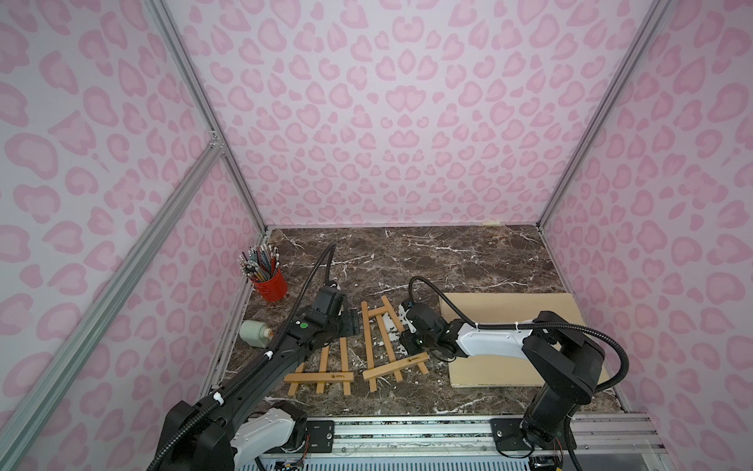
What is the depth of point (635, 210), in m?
0.826
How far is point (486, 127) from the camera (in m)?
0.959
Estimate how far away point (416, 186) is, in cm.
113.1
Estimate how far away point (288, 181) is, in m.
1.111
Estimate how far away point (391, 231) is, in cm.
122.2
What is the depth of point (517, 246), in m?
1.165
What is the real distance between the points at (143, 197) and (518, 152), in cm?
110.5
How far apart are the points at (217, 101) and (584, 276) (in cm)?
132.5
